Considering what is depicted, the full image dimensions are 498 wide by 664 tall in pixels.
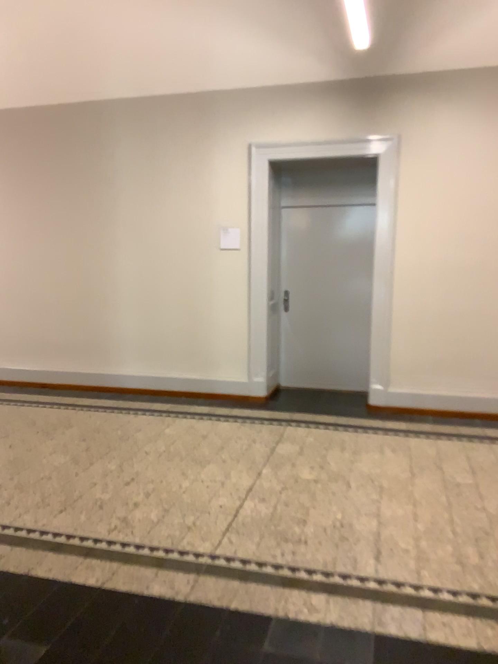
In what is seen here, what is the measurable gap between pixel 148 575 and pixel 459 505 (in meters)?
1.88

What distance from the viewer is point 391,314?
4.98m

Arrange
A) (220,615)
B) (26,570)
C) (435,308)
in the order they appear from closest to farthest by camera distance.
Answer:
1. (220,615)
2. (26,570)
3. (435,308)

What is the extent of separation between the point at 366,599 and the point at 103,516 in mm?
1544

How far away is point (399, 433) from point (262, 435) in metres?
1.16

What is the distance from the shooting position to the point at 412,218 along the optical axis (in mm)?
4891

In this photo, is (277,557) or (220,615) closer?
(220,615)

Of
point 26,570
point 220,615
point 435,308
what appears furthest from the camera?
point 435,308

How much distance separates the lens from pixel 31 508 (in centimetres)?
325

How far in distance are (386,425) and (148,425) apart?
210 centimetres

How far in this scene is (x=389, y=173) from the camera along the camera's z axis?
4.89m

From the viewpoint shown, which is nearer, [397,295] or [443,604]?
[443,604]

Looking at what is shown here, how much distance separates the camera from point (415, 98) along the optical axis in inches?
191

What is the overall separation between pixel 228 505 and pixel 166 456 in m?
0.92

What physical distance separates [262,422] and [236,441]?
57 cm

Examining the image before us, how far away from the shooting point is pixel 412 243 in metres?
4.92

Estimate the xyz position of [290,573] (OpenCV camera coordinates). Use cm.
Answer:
(20, 118, 261)

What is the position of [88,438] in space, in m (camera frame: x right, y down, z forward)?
(-1.30, 0.92, 4.45)

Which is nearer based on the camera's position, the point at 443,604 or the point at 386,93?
the point at 443,604

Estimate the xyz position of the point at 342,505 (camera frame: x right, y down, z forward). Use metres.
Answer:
(0.57, 1.09, 3.30)

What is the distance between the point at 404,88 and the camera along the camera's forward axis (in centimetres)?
490

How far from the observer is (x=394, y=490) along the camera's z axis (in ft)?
11.5

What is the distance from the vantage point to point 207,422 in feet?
16.1
